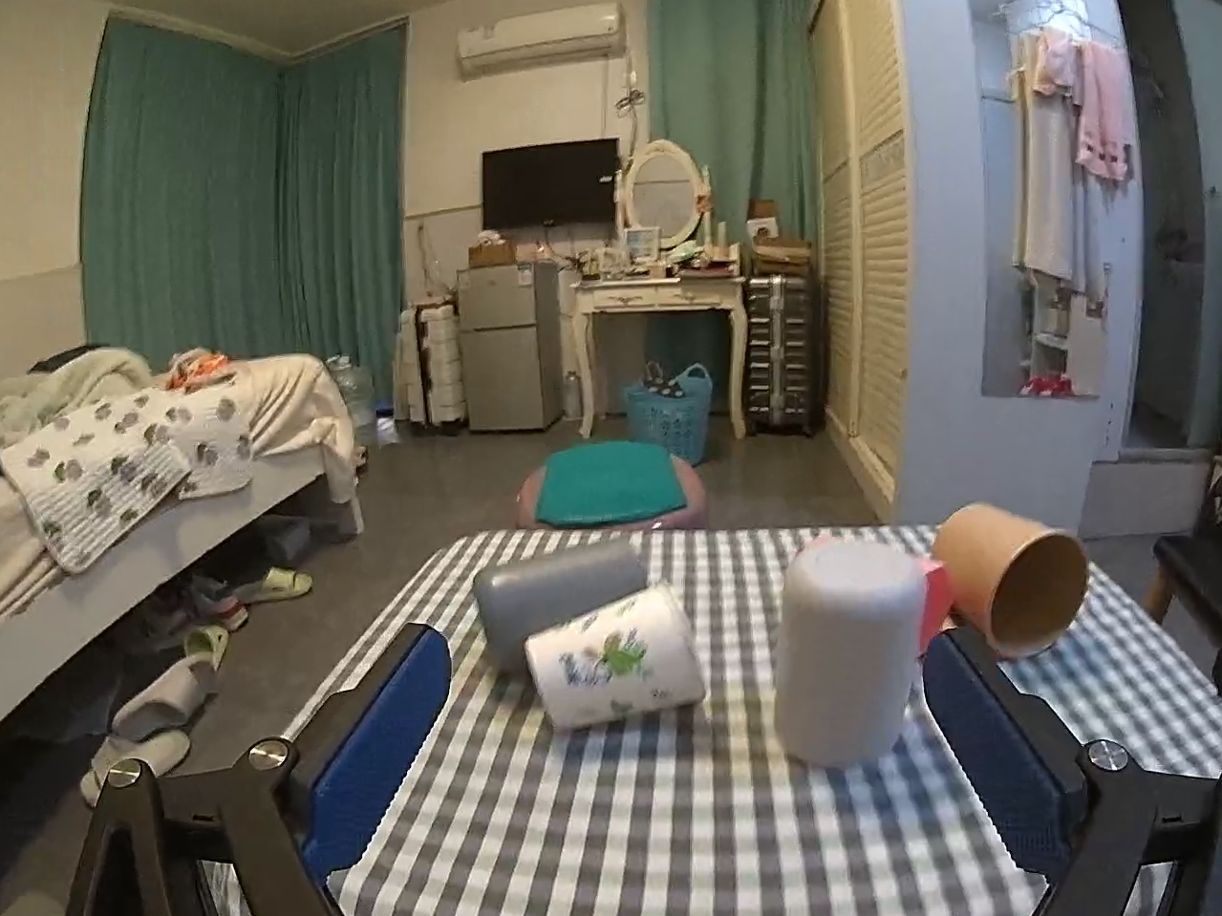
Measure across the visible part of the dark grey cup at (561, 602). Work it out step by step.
Actual span ≈ 10.1 cm
Endpoints: (483, 627), (648, 576)
Span in pixels = √((648 - 483)² + (627 - 576)²) = 173 px
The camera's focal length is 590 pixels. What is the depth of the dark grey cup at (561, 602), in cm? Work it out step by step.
Depth = focal length × actual span / span in pixels = 590 × 10.1 / 173 = 34.4 cm
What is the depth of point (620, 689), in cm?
27.5
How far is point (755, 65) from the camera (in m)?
2.387
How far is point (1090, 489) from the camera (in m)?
1.425
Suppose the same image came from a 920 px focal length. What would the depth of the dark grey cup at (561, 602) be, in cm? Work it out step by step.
Depth = focal length × actual span / span in pixels = 920 × 10.1 / 173 = 53.7 cm
